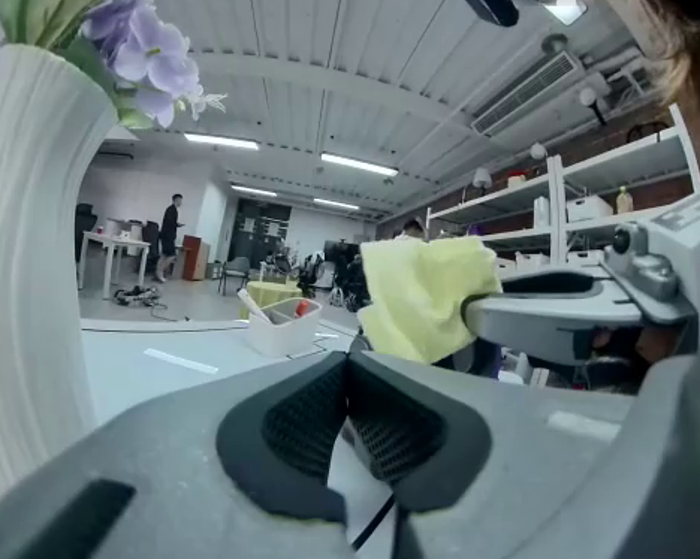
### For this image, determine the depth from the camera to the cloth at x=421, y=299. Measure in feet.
0.5

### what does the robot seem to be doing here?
It seems to be handling a cloth at the table, maybe to wipe or fold it.

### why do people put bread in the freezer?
Freezing slows mould and staling, so the bread keeps for longer.

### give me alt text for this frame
Wrist-camera view of a workshop-like room, with a gripper in front and a yellow cloth held up over a white table.

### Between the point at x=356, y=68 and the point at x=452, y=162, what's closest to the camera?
point at x=356, y=68

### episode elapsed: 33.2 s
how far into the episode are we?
33.2 s

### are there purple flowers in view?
Yes, there are purple flowers at the upper left.

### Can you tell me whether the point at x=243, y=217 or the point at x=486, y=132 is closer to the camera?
point at x=486, y=132

